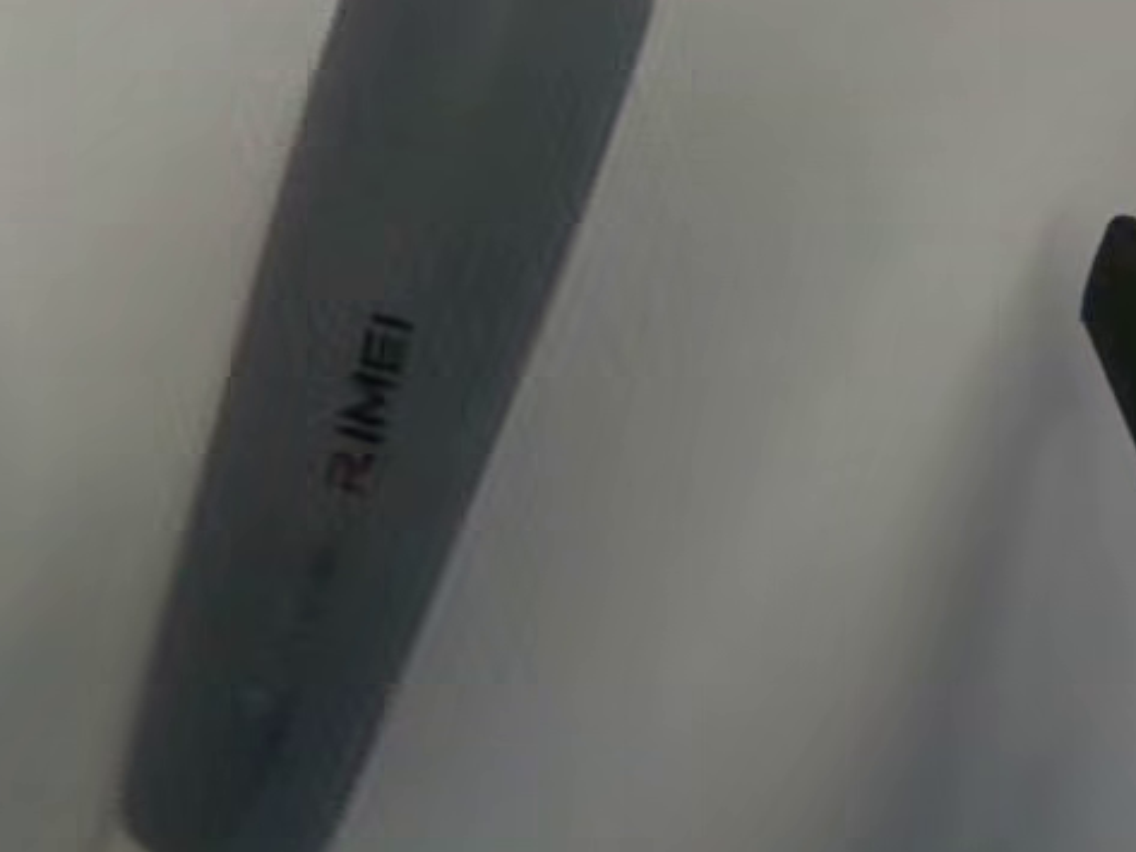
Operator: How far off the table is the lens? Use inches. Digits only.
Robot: 5.4
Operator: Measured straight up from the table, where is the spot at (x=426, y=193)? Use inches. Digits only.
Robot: 0.9
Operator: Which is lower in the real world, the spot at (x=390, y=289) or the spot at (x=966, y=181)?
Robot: spot at (x=966, y=181)
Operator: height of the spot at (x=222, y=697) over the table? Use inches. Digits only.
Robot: 0.7
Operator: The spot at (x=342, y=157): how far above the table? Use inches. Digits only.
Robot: 0.9
